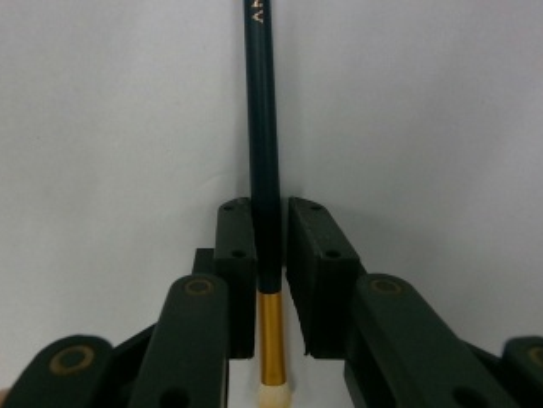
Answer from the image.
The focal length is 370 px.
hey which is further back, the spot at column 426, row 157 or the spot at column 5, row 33 spot at column 426, row 157
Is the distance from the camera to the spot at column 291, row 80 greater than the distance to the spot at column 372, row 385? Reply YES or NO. YES.
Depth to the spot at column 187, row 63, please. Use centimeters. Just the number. 9.4
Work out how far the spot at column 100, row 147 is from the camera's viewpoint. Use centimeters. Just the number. 9.9
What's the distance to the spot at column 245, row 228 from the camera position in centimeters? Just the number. 8.0
